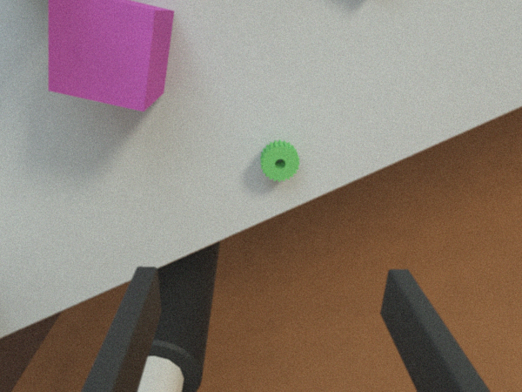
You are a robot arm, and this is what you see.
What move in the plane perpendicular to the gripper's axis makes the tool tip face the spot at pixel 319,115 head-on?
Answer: The planar move that aligns the end effector with the spot at pixel 319,115 is 0.044 metres right and 0.024 metres up.
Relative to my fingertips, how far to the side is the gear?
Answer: The lateral shift required before the jaws line up with the gear is 0.018 metres right.
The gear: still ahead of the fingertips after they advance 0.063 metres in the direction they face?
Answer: Yes.
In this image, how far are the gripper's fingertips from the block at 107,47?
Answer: The gap between the jaw tips and the block at 107,47 is about 0.154 metres.
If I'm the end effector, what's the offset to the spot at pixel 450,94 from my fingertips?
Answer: My fingers reach the spot at pixel 450,94 once I move 0.133 metres right, 0.039 metres up and 0.160 metres forward.
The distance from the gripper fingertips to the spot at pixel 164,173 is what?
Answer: Measured from the fingertips, the spot at pixel 164,173 is 0.181 metres away.
